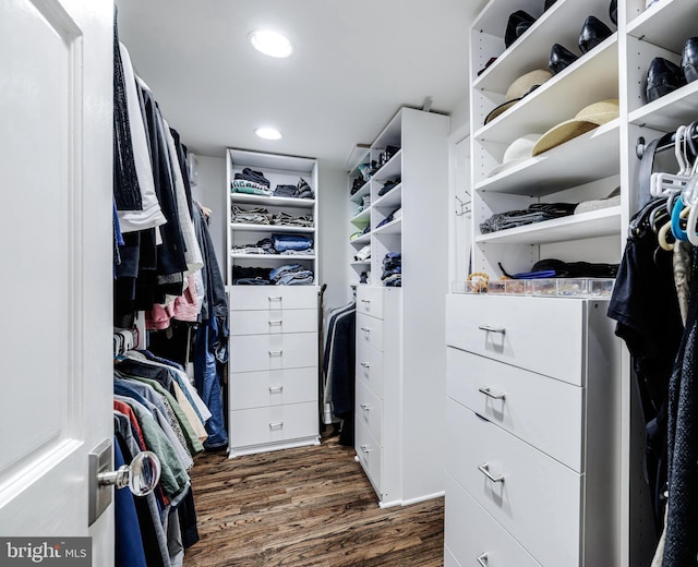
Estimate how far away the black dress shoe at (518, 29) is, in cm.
112.4
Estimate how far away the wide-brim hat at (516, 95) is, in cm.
111.9
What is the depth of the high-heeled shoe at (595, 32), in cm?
86.4
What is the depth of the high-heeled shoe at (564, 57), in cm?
96.2
